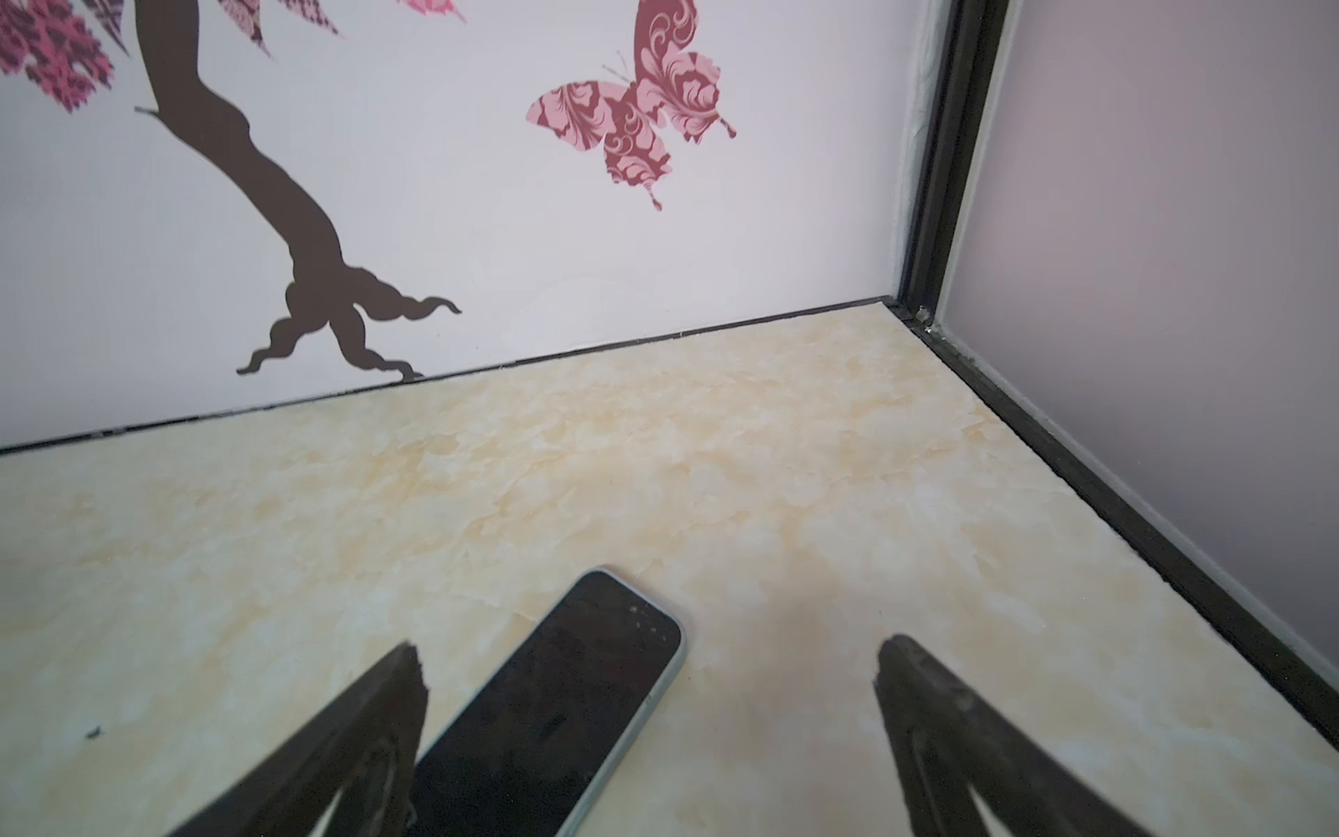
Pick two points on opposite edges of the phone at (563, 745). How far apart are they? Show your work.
Real span ≈ 7.5 cm
Endpoints: (486, 682), (606, 780)
Apparent span = √((606 − 486)² + (780 − 682)²) = 155 px
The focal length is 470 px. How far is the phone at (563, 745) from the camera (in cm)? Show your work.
Distance = focal length × real span / apparent span = 470 × 7.5 / 155 = 22.7 cm
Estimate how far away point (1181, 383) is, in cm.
28.1
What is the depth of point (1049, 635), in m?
0.222
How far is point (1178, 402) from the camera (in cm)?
28.5
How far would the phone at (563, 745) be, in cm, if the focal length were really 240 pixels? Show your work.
Distance = focal length × real span / apparent span = 240 × 7.5 / 155 = 11.6 cm
